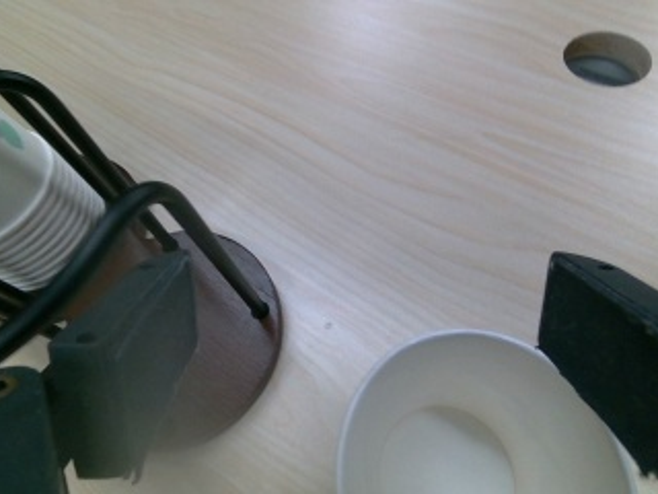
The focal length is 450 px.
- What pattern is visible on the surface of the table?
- The table surface displays a pale, streaked wood-grain pattern.
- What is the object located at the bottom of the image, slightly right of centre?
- A white bowl
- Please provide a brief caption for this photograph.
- Robot gripper above a tabletop
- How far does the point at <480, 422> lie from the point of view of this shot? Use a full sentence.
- The z-distance from the camera to the point at <480, 422> is 7.3 inches.
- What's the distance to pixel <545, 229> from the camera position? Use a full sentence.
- In this image, the depth of pixel <545, 229> is roughly 8.8 inches.
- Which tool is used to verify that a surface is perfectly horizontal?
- A spirit level
